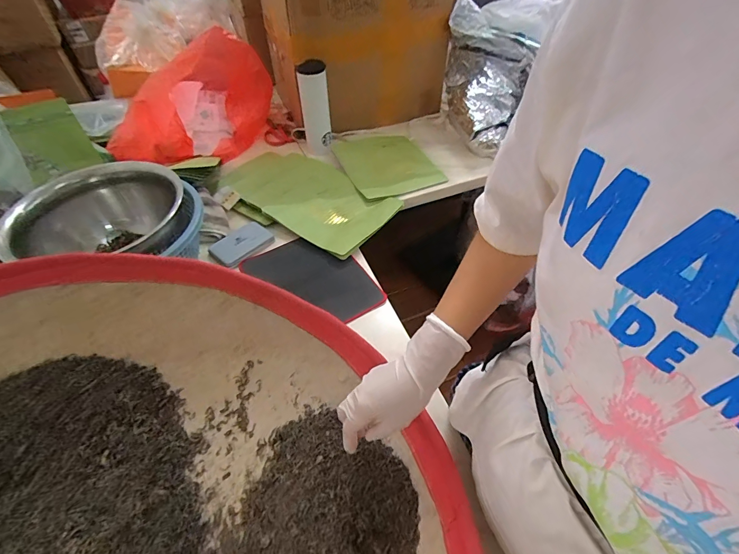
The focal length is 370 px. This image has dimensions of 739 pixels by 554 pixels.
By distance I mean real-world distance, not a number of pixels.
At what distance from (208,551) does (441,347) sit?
373mm

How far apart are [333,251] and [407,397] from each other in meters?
0.425

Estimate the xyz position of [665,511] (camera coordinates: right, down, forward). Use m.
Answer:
(0.151, 0.119, 0.189)

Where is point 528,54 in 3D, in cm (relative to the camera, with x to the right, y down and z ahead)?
(41.5, -58.2, 97.0)

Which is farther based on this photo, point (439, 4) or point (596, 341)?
point (439, 4)

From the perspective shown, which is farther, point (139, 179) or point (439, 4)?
point (439, 4)

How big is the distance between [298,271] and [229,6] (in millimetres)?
1137

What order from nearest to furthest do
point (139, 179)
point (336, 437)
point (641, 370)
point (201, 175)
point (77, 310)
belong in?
point (641, 370)
point (336, 437)
point (77, 310)
point (139, 179)
point (201, 175)

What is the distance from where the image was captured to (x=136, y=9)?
4.477 ft

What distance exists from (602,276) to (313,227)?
66.5 cm

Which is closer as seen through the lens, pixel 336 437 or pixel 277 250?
pixel 336 437

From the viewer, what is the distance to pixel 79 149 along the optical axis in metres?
0.838

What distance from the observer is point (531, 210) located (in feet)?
1.059

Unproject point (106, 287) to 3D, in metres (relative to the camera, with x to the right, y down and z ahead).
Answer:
(-0.397, 0.016, 0.561)

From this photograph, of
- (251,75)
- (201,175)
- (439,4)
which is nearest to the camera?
(201,175)

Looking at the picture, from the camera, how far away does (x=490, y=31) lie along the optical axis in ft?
3.236

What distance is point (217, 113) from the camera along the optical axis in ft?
3.497

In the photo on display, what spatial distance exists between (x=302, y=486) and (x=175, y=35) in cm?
147.3

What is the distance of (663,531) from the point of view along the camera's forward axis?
0.191 metres

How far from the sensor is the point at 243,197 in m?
0.852

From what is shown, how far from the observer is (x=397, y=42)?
36.58 inches

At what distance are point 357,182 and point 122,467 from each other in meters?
0.692

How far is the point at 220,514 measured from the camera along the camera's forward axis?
47.0 cm
